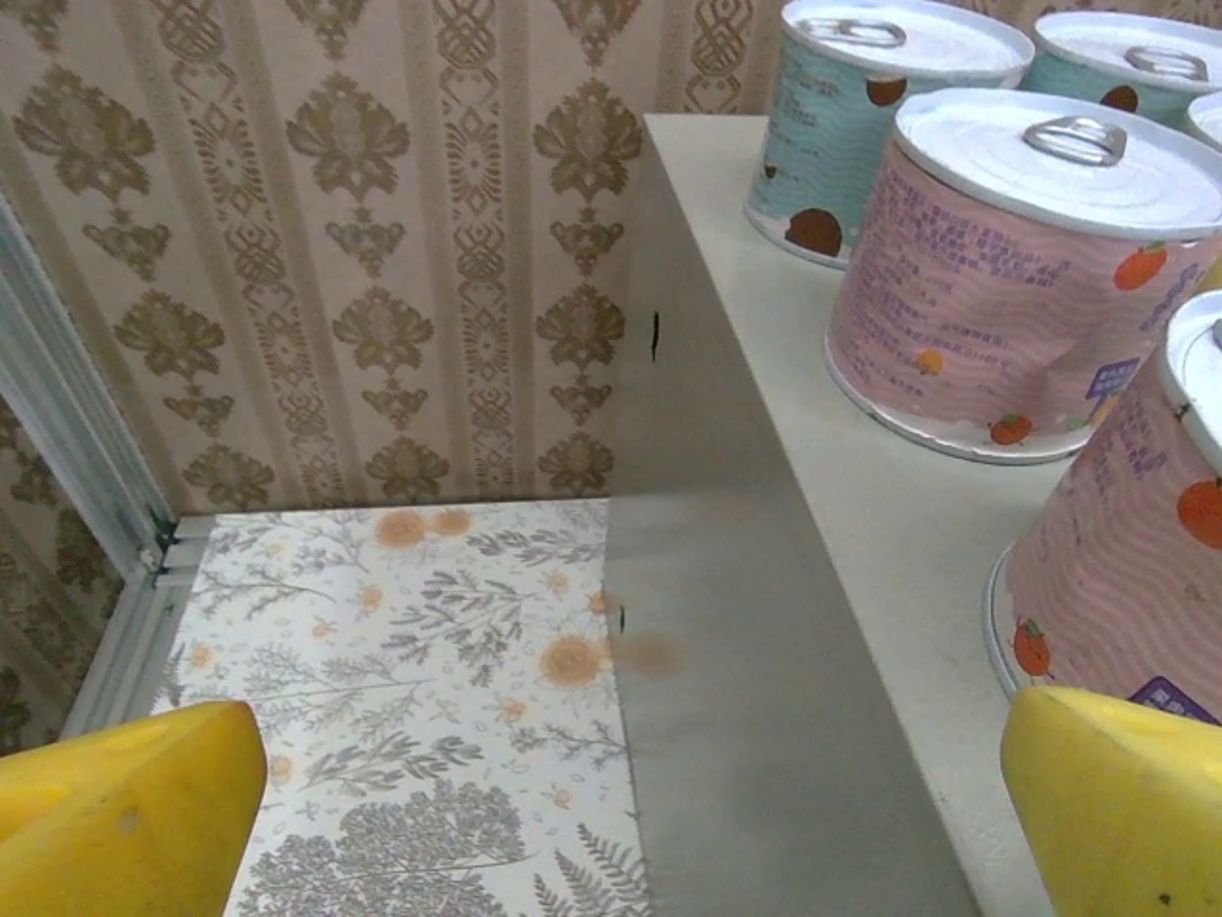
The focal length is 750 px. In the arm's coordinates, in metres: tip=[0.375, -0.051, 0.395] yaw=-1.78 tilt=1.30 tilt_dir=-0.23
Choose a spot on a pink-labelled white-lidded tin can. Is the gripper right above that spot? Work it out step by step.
Pink-labelled white-lidded tin can: at (1041, 230)
Spot straight below the gripper: below the image
Offset right in the image ≈ 0.078 m
Offset up in the image ≈ 0.088 m
Image right, in the arm's axes = (cos(yaw), sin(yaw)) = (cos(-1.78), sin(-1.78)) = (-0.208, -0.978)
Image up, in the arm's axes = (-sin(yaw), cos(yaw)) = (0.978, -0.208)
Move = offset right × image right + offset up × image up = 0.078 × (-0.208, -0.978) + 0.088 × (0.978, -0.208) = (0.070, -0.095) m
New position = tip + move = (0.375, -0.051) + (0.070, -0.095) = (0.445, -0.146) m
Length of the move = √(0.070² + (-0.095)²) = 0.118 m
Lined up (within 0.02 m)? 0.118 ≥ 0.02, so no
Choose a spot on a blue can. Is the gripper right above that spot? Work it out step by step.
Blue can: at (854, 56)
Spot straight below the gripper: below the image
Offset right in the image ≈ 0.061 m
Offset up in the image ≈ 0.178 m
Image right, in the arm's axes = (cos(yaw), sin(yaw)) = (cos(-1.78), sin(-1.78)) = (-0.208, -0.978)
Image up, in the arm's axes = (-sin(yaw), cos(yaw)) = (0.978, -0.208)
Move = offset right × image right + offset up × image up = 0.061 × (-0.208, -0.978) + 0.178 × (0.978, -0.208) = (0.161, -0.097) m
New position = tip + move = (0.375, -0.051) + (0.161, -0.097) = (0.536, -0.148) m
Length of the move = √(0.161² + (-0.097)²) = 0.188 m
Lined up (within 0.02 m)? 0.188 ≥ 0.02, so no
